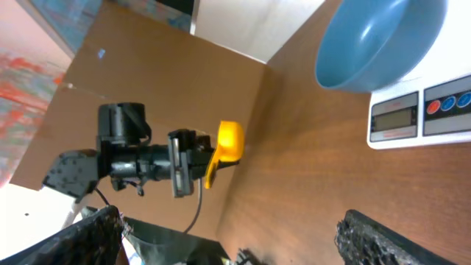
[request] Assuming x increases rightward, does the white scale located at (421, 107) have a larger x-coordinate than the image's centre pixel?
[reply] yes
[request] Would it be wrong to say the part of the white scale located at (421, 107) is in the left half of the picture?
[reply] yes
